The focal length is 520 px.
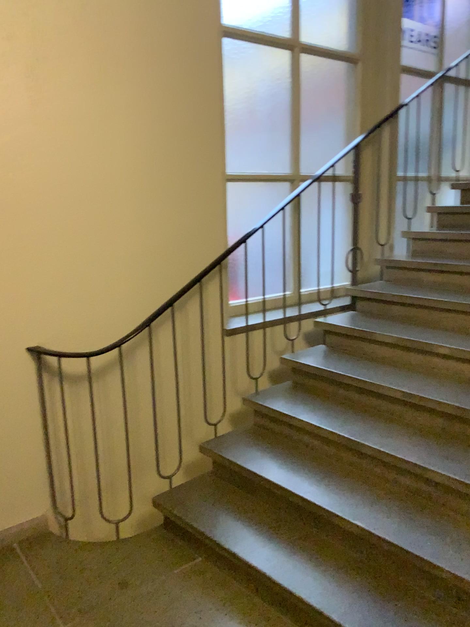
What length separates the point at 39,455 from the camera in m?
2.46

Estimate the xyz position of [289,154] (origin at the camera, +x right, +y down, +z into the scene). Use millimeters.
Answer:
(369, -1023, 3484)

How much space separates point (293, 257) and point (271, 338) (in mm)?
533

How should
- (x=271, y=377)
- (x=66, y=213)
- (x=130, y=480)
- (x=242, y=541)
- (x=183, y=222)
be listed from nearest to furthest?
(x=242, y=541), (x=66, y=213), (x=130, y=480), (x=183, y=222), (x=271, y=377)

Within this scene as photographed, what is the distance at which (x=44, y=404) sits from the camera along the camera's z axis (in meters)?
2.43

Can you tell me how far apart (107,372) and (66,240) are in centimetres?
70

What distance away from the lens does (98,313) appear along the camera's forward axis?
257cm

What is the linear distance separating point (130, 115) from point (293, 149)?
1.34m

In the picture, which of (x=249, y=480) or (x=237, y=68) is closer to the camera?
(x=249, y=480)

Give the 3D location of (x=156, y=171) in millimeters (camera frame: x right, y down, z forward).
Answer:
(-397, -693, 2660)

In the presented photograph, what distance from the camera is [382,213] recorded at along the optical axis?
13.2ft

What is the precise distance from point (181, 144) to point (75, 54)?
654 millimetres

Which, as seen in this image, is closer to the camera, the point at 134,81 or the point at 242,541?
the point at 242,541

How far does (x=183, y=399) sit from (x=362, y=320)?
1.19 m

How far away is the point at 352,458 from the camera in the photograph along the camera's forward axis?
236 centimetres

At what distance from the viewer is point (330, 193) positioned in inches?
126

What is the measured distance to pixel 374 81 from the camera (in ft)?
12.5

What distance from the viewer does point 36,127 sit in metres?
2.26

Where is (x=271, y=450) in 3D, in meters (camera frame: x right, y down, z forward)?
(0.19, 0.72, 2.58)

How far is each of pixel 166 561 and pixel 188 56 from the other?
2437 mm

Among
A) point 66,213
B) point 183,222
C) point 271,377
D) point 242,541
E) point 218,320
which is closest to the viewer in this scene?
point 242,541

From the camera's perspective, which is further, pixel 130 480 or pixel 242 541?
pixel 130 480

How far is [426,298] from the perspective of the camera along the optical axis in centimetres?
316
